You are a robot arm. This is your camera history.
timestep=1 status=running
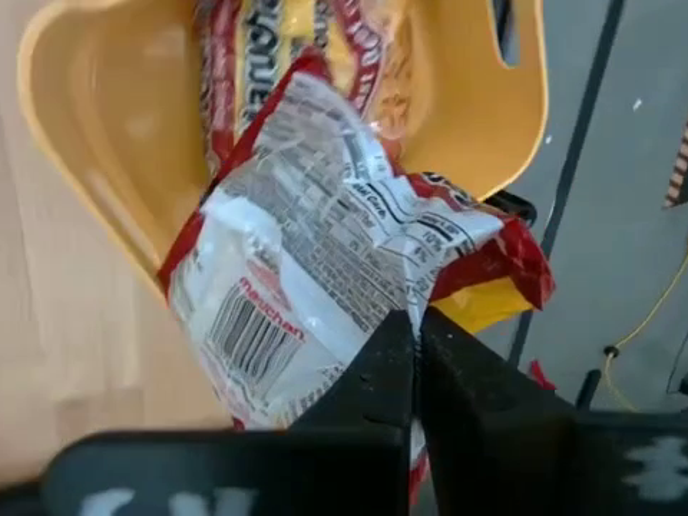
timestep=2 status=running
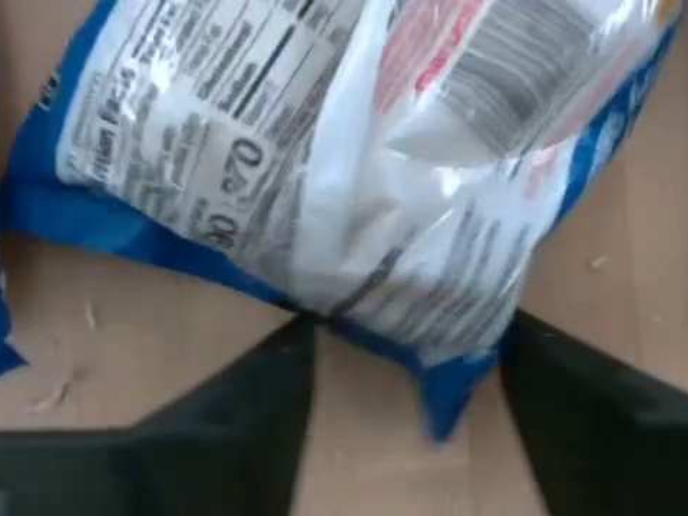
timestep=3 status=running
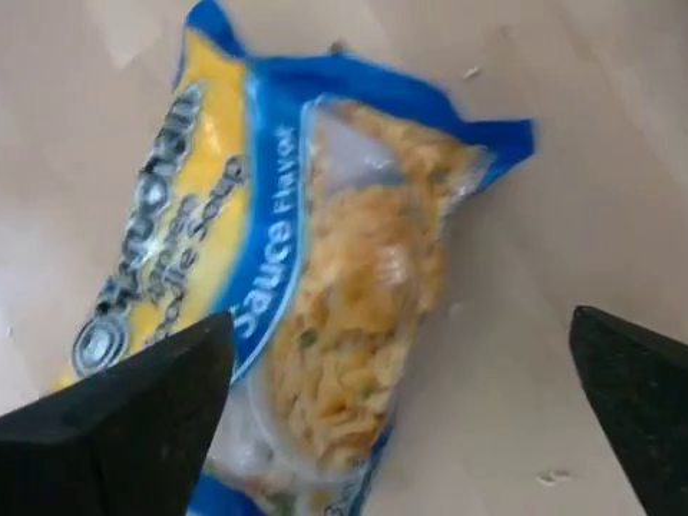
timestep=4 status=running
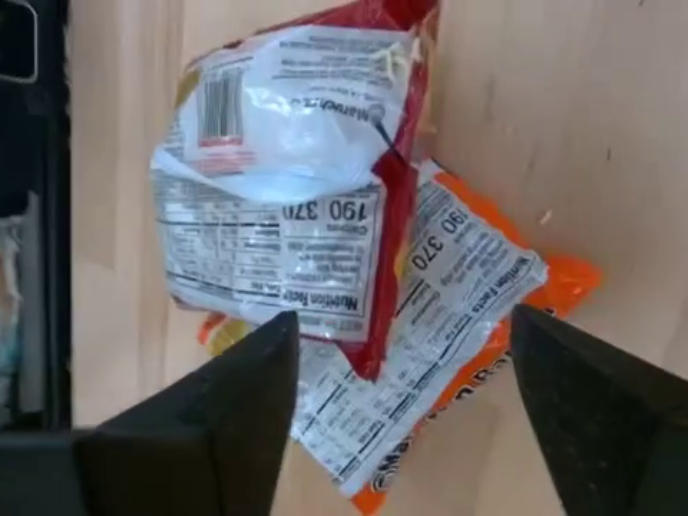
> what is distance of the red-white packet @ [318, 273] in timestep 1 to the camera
Approximately 0.117 m.
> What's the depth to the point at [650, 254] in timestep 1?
Approximately 2.058 m.
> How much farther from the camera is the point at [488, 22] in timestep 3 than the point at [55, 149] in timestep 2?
0.057 m.
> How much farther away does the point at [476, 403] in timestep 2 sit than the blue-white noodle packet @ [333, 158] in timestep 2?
Approximately 0.043 m.
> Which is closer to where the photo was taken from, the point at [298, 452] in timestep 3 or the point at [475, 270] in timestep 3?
The point at [298, 452] in timestep 3.
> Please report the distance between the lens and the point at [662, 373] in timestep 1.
Approximately 2.605 m.
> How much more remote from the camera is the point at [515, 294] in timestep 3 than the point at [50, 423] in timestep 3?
Approximately 0.081 m.
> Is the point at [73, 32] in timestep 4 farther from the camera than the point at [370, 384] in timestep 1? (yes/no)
Yes.
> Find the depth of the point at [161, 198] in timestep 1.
Approximately 0.237 m.
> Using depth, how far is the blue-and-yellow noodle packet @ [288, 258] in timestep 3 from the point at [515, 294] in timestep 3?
Approximately 0.072 m.
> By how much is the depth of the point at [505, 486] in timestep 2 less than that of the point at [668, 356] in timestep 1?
2.428 m.
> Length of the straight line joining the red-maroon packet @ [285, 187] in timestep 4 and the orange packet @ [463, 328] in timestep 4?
Approximately 0.077 m.
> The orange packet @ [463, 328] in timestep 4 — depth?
Approximately 0.159 m.
